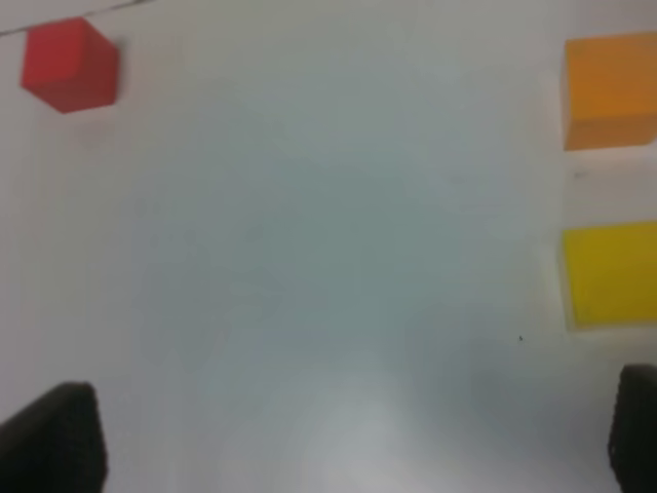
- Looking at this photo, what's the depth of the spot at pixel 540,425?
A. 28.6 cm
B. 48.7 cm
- A. 28.6 cm
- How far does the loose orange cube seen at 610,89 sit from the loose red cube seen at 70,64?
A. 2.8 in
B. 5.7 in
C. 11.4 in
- C. 11.4 in
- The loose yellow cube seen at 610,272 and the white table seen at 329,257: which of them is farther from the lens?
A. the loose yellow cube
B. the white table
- B. the white table
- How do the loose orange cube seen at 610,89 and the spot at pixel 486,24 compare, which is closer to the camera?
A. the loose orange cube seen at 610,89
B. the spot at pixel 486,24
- A. the loose orange cube seen at 610,89
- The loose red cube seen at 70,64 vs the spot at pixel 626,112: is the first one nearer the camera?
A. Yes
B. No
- B. No
